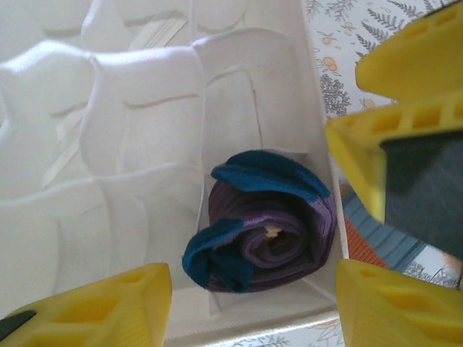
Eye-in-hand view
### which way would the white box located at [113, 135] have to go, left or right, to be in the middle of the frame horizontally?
right

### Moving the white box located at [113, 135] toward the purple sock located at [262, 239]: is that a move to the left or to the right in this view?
right

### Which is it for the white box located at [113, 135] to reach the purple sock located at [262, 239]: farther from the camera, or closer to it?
closer

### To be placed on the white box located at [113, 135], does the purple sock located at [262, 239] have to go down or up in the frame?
up

